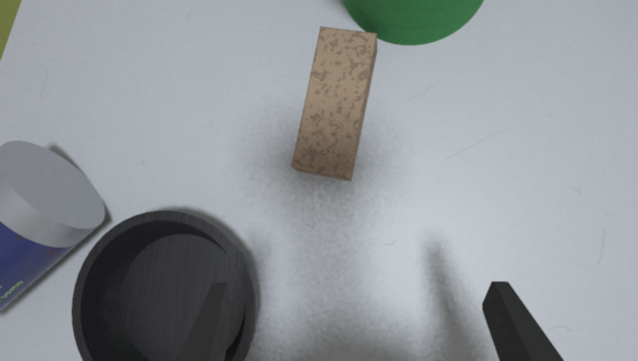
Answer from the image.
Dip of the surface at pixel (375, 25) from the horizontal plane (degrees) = 87 deg
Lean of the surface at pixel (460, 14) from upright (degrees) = 3 deg
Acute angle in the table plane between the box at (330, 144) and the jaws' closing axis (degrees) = 78 deg
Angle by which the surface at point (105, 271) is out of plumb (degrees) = 20 deg
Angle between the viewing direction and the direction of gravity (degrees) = 10 deg
